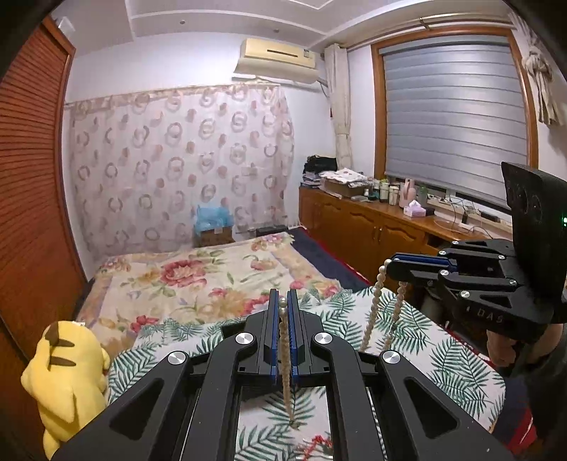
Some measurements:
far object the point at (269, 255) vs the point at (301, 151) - the point at (301, 151)
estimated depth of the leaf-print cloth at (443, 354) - 0.31 meters
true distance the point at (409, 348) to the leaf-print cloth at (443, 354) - 0.09 meters
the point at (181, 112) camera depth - 1.58 meters
